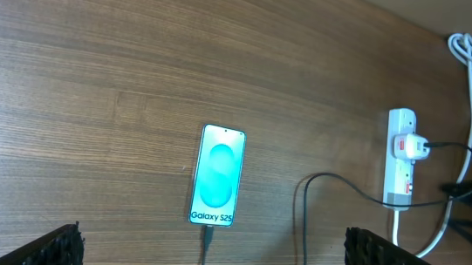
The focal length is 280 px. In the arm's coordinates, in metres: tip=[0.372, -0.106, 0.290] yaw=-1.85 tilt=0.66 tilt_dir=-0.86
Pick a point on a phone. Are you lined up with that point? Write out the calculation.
Phone: at (223, 140)
Where the gripper would land if lowered vertically: (128, 183)
Offset right in the image ≈ 0.134 m
Offset up in the image ≈ 0.062 m
Image right, in the arm's axes = (cos(yaw), sin(yaw)) = (cos(-1.85), sin(-1.85)) = (-0.276, -0.961)
Image up, in the arm's axes = (-sin(yaw), cos(yaw)) = (0.961, -0.276)
Move = offset right · image right + offset up · image up = 0.134 · (-0.276, -0.961) + 0.062 · (0.961, -0.276) = (0.023, -0.146) m
New position = tip + move = (0.372, -0.106) + (0.023, -0.146) = (0.395, -0.252) m
Distance to move = √(0.023² + (-0.146)²) = 0.148 m
Lined up (within 0.02 m)? 0.148 ≥ 0.02, so no
